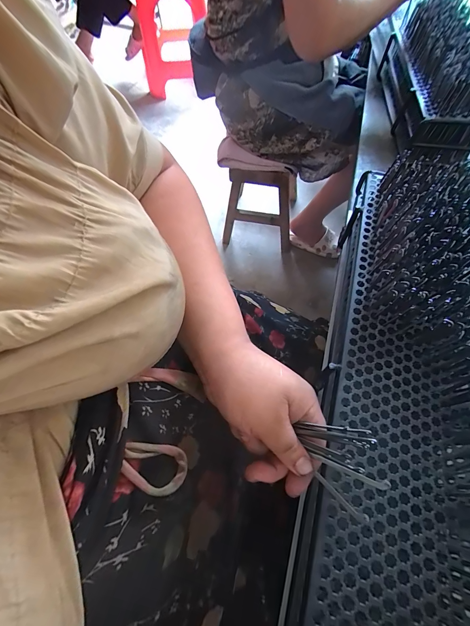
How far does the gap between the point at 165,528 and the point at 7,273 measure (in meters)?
0.20

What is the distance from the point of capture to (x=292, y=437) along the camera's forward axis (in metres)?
0.21

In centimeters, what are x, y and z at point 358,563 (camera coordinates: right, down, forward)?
(8.9, 17.8, 19.4)

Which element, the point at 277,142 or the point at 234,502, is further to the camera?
the point at 277,142

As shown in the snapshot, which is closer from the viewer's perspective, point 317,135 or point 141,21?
point 317,135

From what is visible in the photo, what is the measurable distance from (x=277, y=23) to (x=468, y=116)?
1.294 feet

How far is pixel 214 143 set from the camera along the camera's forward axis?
1.51 meters

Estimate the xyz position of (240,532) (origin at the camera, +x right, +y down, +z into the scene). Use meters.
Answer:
(0.007, 0.229, 0.294)

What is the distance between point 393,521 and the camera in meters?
0.20

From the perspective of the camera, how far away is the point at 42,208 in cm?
13.3

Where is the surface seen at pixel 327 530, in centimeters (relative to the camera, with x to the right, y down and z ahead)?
(6.9, 16.1, 20.5)

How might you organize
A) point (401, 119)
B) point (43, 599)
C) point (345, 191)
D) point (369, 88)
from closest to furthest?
1. point (43, 599)
2. point (401, 119)
3. point (369, 88)
4. point (345, 191)

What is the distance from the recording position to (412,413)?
242mm

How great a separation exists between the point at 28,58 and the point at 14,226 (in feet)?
0.28

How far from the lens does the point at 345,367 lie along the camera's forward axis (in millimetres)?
260

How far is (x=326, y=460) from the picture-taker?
0.718ft

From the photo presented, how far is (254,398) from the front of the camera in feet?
0.69

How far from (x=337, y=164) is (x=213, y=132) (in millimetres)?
951

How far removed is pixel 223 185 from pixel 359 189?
4.569 feet

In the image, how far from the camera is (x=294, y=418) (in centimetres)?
21.8

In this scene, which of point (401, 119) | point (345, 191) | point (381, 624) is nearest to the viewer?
point (381, 624)

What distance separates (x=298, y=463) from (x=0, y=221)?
0.763 feet

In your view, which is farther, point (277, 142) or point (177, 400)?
point (277, 142)
